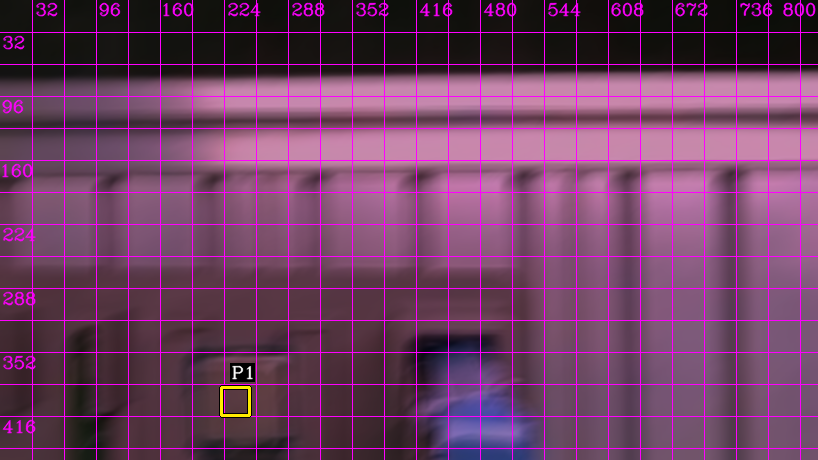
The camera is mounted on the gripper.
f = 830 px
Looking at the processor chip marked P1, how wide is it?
I'd say 0.035 m.
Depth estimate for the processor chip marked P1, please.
0.297 m, roughly.
